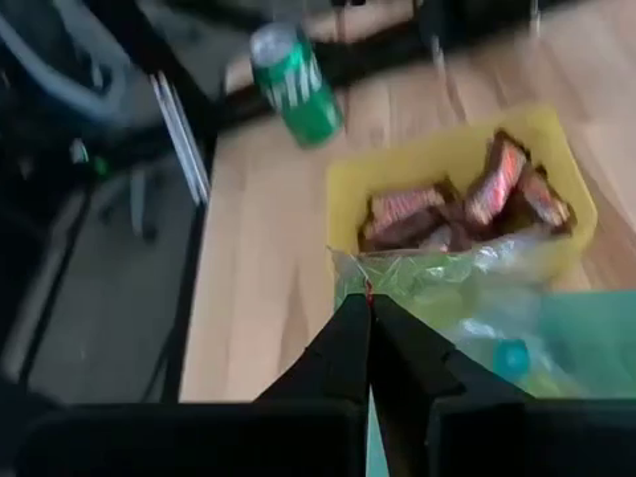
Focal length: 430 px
Could you estimate how far the spot at [119, 372] is from the camera?
A) 0.89 m
B) 1.58 m
C) 0.50 m
D) 2.81 m
Answer: B)
From where this photo was taken, how far away is the spot at [31, 319]?
A) 1.22 m
B) 1.97 m
Answer: B)
Does the spot at [43, 221] lie farther from the camera than the spot at [172, 358]?
A) No
B) Yes
Answer: B)
Estimate the true distance between the spot at [192, 396] and the spot at [172, 358].
A) 0.16 m
B) 0.05 m
C) 0.09 m
D) 0.03 m
Answer: B)
